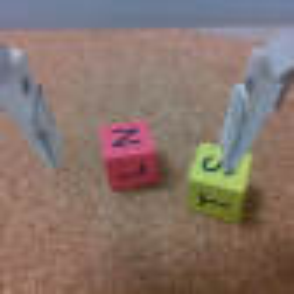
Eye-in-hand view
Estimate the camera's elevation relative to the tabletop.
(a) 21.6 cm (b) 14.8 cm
(a) 21.6 cm
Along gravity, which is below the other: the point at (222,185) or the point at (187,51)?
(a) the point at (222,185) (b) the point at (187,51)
(b) the point at (187,51)
